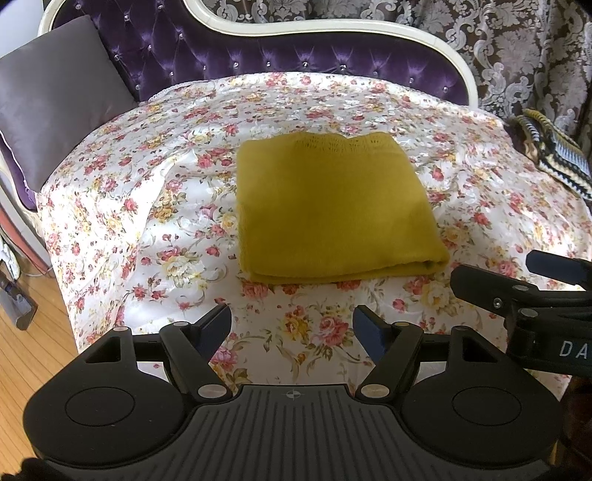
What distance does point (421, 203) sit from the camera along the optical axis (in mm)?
276

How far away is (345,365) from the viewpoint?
19.8 cm

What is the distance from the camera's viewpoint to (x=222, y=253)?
0.28m

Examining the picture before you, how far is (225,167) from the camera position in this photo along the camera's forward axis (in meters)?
0.37

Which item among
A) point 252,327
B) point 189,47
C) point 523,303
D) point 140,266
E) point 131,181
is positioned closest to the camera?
point 523,303

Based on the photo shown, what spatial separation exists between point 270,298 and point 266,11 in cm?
77.6

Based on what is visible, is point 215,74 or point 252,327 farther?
point 215,74

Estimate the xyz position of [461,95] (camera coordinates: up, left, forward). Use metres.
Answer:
(0.428, -0.476, 0.577)

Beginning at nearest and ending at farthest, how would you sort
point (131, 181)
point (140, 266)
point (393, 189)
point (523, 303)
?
point (523, 303) < point (140, 266) < point (393, 189) < point (131, 181)

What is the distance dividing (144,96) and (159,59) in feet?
0.41

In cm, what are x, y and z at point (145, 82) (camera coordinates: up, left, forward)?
(48.5, 42.9, 61.8)

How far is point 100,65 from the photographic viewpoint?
1.431 feet

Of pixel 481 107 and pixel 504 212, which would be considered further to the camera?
pixel 481 107

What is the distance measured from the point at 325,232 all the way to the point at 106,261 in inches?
14.27

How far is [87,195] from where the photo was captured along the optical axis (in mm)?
369

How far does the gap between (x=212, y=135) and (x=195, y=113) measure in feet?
0.43

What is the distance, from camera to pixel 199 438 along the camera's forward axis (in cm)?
4.4

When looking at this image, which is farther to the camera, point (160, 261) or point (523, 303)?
point (160, 261)

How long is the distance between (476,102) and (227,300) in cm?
85.4

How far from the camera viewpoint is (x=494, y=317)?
0.20m

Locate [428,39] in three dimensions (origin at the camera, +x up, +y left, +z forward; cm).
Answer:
(55.4, -36.1, 50.6)

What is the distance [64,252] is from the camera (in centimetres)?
39.6

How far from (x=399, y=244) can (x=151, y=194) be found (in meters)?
0.33
